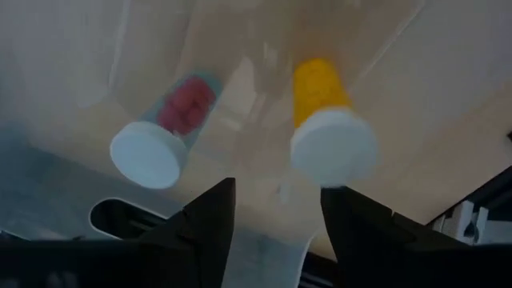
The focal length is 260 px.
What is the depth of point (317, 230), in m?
0.214
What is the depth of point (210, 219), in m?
0.069
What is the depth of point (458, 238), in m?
0.171
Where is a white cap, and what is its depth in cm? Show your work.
Position in the image: (148, 151)
Edges: (114, 136), (181, 172)
Apparent size = √((181 - 114)² + (172 - 136)²) = 76 px
Real size ≈ 2.7 cm
Depth = focal length × real size / apparent size = 260 × 2.7 / 76 = 9.2 cm
